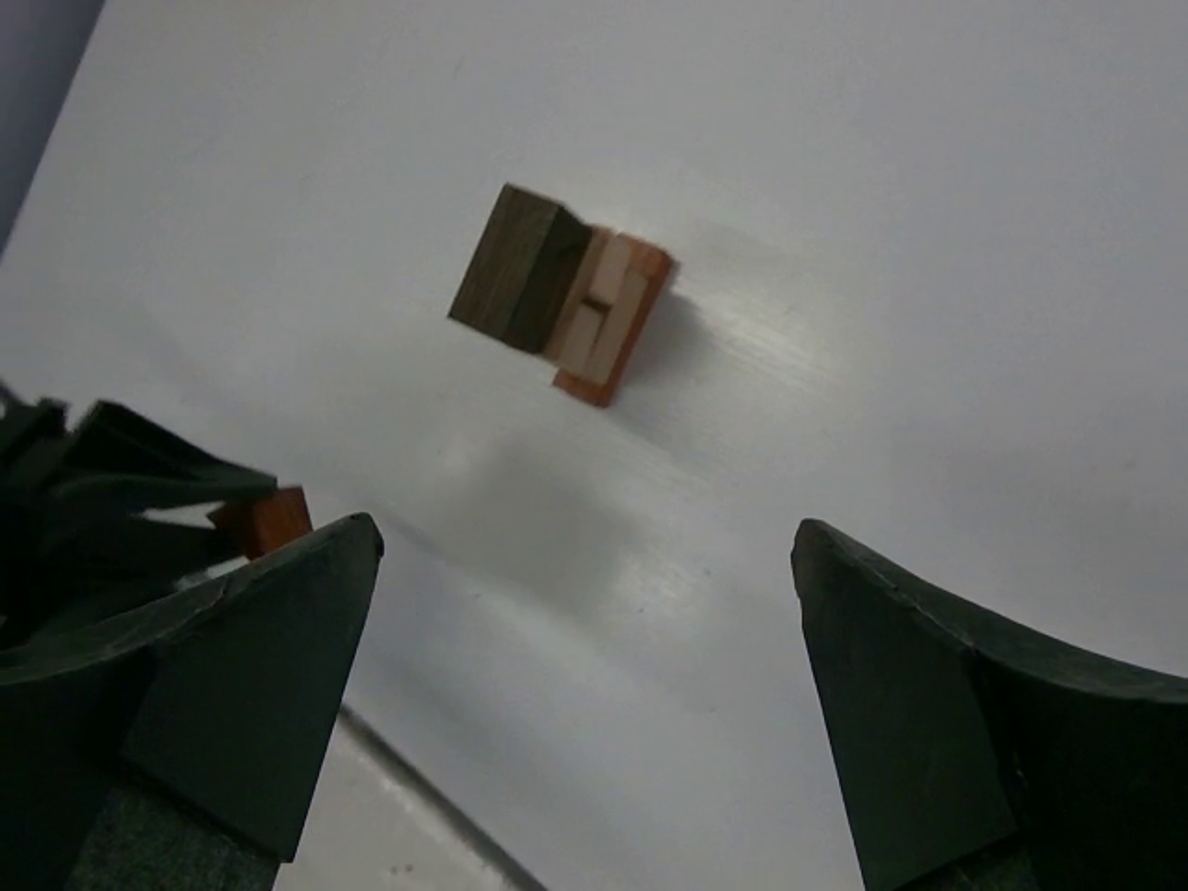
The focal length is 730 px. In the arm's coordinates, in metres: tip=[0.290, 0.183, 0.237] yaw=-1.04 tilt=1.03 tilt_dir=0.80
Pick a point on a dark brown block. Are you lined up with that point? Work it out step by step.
Dark brown block: pixel (533, 242)
Spot straight below the gripper: (788, 520)
Error right in the picture ≈ -0.074 m
Error up in the picture ≈ 0.109 m
Picture right, in the arm's axes = (cos(yaw), sin(yaw)) = (cos(-1.04), sin(-1.04)) = (0.506, -0.862)
Picture up, in the arm's axes = (-sin(yaw), cos(yaw)) = (0.862, 0.506)
Move = error right · picture right + error up · picture up = -0.074 · (0.506, -0.862) + 0.109 · (0.862, 0.506) = (0.057, 0.119) m
Goal = tip + move = (0.290, 0.183) + (0.057, 0.119) = (0.347, 0.302) m
Length of the move = √(0.057² + 0.119²) = 0.132 m
Lined up (within 0.02 m)? 0.132 ≥ 0.02, so no
